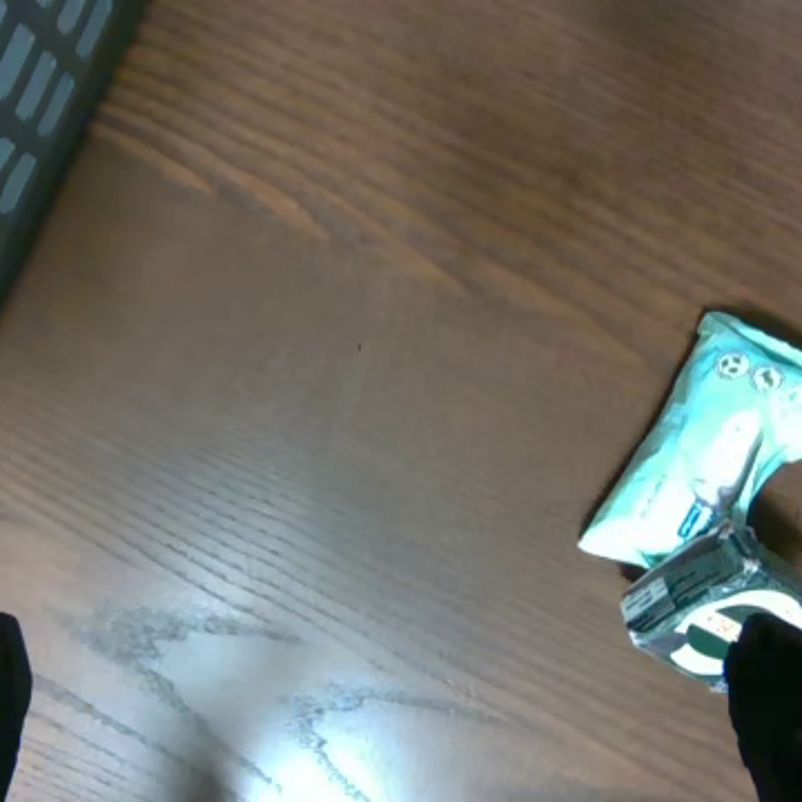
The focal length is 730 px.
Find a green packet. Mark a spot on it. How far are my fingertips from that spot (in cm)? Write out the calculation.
Where the fingertips would meet: pixel (362, 659), depth ≈ 9.5 cm
Green packet: pixel (725, 580), depth ≈ 28.9 cm
Ahead = object depth − fingertip depth = 28.9 − 9.5 = 19.4 cm
Right of the fingertips ≈ 14.4 cm
Down from the fingertips ≈ 3.7 cm
Total distance = √(ahead² + right² + down²) = √(19.4² + 14.4² + 3.7²) = 24.4 cm
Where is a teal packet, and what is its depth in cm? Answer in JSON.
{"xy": [758, 411], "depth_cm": 31.0}
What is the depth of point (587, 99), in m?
0.336
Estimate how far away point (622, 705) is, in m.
0.344
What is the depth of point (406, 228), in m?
0.338
